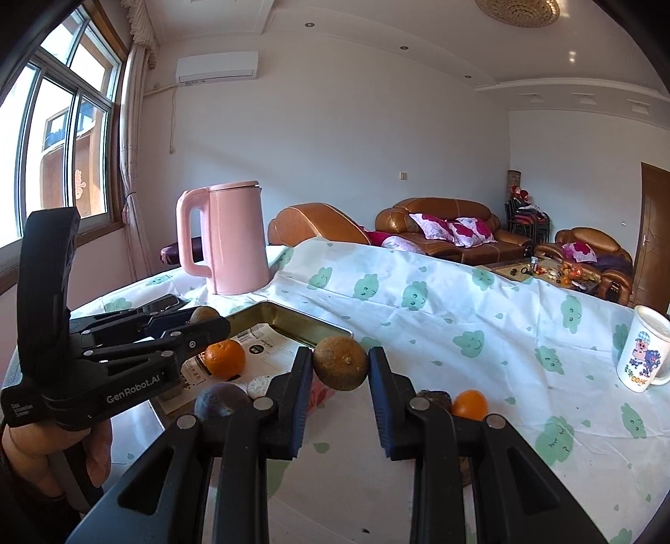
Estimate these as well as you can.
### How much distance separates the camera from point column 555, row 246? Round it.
8 ft

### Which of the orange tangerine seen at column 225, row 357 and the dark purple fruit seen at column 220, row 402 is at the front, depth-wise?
the dark purple fruit

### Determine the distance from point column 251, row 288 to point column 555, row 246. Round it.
12 ft

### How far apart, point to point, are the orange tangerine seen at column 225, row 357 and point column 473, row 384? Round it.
1 ft

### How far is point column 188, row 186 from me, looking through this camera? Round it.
6 ft

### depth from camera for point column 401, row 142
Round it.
9 ft

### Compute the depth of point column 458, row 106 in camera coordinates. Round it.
9 ft

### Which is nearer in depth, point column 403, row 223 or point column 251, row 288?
point column 251, row 288

